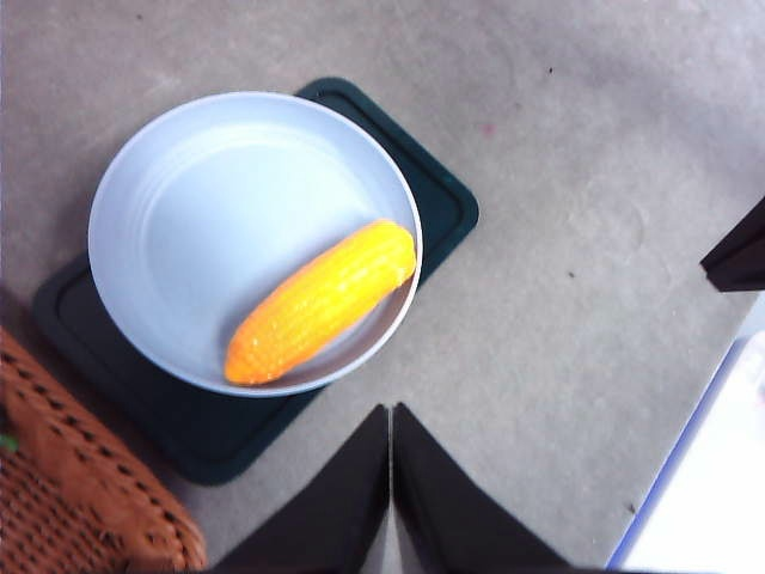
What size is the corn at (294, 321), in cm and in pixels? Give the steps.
Physical size ≈ 13.9 cm
Opposite edges: (225, 376), (407, 232)
Size in the image = √((407 − 225)² + (376 − 232)²) = 232 px
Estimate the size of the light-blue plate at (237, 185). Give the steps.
Physical size ≈ 19.5 cm
Opposite edges: (89, 244), (421, 244)
Size in the image = 421 − 89 = 332 px
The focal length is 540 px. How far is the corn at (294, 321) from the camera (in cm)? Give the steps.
Distance from the camera = focal length × physical size ÷ size in the image = 540 × 13.9 ÷ 232 = 32.4 cm
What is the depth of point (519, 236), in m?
0.417
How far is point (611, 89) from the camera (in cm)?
48.6
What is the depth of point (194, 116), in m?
0.355
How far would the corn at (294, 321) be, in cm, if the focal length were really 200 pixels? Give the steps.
Distance from the camera = focal length × physical size ÷ size in the image = 200 × 13.9 ÷ 232 = 12.0 cm
